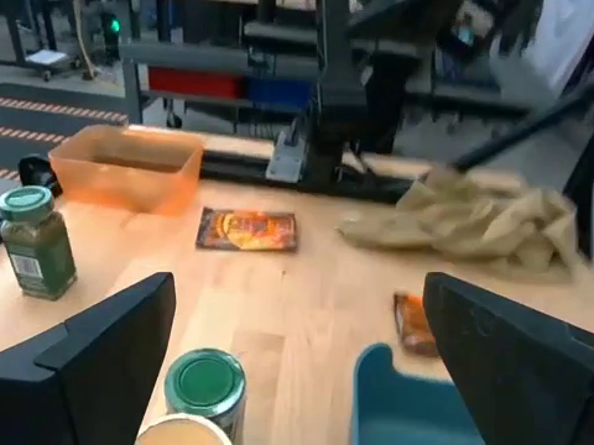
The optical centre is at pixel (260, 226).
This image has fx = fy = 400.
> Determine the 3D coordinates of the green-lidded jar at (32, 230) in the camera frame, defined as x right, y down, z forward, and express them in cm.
(-20.5, 0.4, 35.9)
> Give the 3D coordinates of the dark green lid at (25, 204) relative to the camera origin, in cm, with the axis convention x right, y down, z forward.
(-20.9, -1.9, 35.4)
